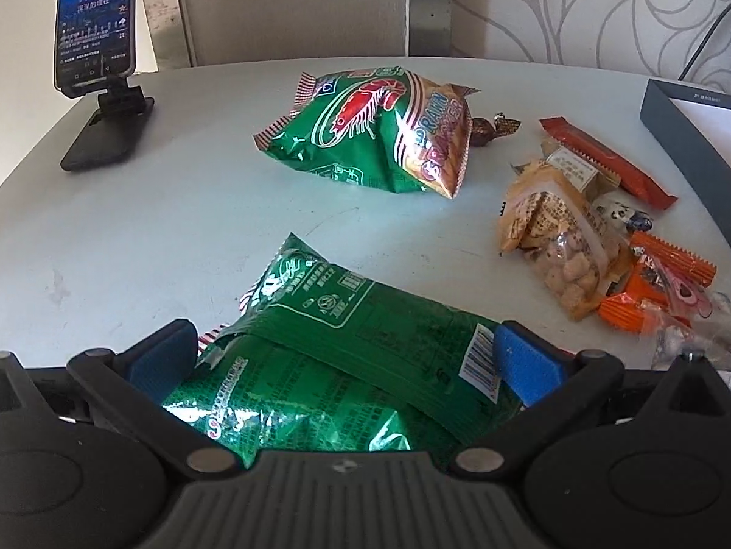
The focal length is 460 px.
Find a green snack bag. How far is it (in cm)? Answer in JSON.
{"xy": [389, 128], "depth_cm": 24.3}
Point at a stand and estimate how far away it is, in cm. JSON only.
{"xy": [109, 137], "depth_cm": 35.0}
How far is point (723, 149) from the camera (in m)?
0.318
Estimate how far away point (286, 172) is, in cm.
30.7
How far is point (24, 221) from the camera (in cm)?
28.0
